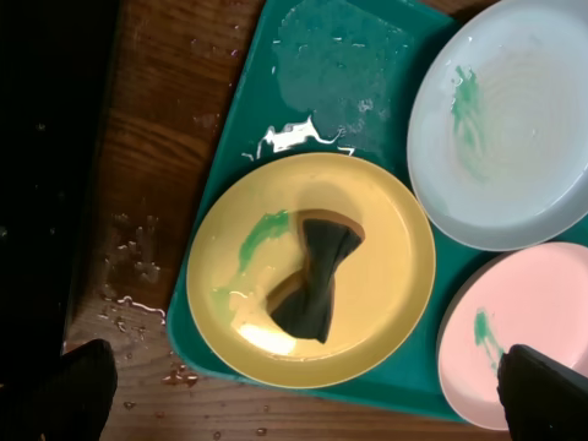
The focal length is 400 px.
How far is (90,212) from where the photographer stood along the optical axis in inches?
10.90

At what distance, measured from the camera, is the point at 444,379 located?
344mm

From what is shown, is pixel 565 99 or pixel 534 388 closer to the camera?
pixel 534 388

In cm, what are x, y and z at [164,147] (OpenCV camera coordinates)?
(-8.8, -5.0, 27.4)

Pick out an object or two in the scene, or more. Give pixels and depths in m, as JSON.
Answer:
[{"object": "yellow plate", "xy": [393, 282], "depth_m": 0.323}]

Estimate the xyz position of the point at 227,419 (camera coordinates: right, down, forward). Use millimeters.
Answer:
(-56, 168, 336)

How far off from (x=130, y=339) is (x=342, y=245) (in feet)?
0.577

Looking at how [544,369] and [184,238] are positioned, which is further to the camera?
[184,238]

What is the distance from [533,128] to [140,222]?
1.004 feet

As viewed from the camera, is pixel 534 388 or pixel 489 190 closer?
pixel 534 388

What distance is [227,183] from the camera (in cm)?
28.0

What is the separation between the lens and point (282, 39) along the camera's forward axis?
0.265 metres

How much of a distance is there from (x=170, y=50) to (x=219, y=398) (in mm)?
268

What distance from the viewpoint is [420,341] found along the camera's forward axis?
0.348 m

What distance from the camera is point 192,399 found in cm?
32.6

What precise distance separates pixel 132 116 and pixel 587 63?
330mm

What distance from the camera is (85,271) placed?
28.6cm

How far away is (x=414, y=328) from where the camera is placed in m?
0.343
